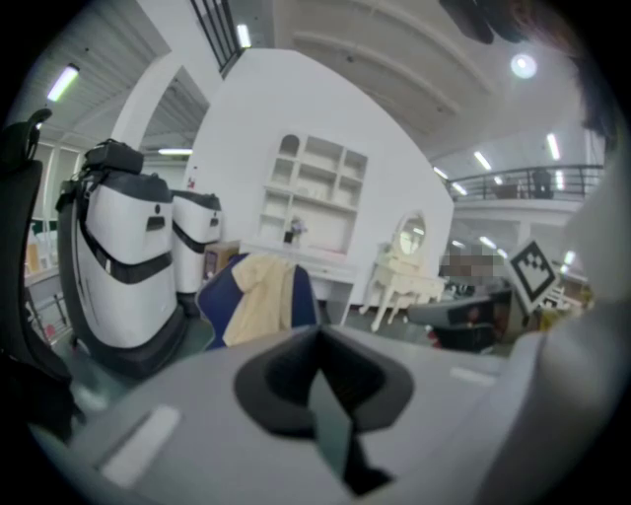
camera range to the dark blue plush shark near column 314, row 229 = no dark blue plush shark visible
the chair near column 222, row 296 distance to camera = 0.45 m
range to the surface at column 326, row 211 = 1.66 m
